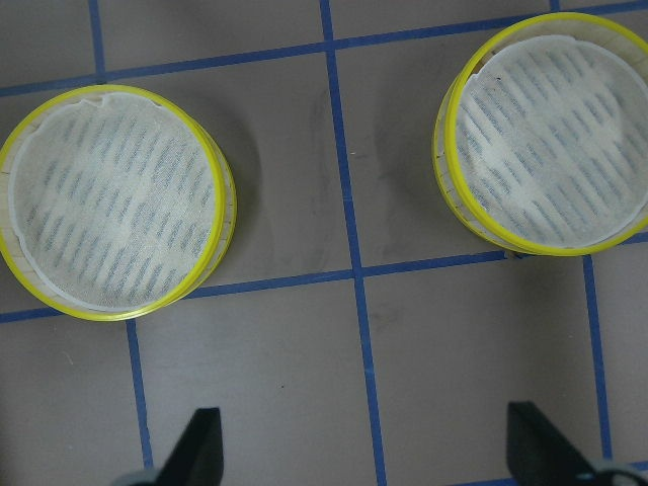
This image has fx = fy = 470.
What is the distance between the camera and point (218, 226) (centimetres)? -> It's about 42.2 centimetres away.
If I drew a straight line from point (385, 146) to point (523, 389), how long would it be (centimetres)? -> It's about 29.3 centimetres.
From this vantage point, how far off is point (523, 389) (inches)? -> That's 19.3 inches.
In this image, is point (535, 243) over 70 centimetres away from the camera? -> No
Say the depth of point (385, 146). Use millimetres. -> 489 millimetres from the camera.
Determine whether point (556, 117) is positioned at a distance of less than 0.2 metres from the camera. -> No
